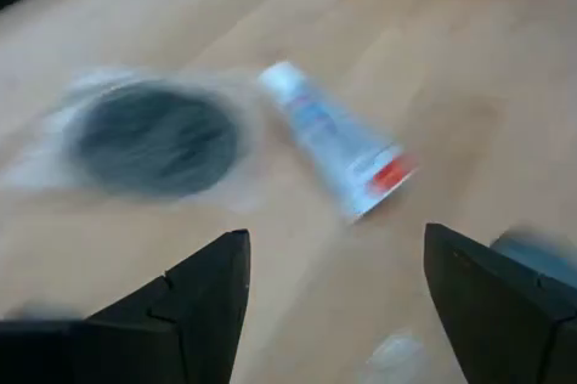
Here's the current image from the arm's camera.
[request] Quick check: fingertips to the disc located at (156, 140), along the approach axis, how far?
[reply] Roughly 116 mm.
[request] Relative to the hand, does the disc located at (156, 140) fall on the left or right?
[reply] Pretty sure it's left.
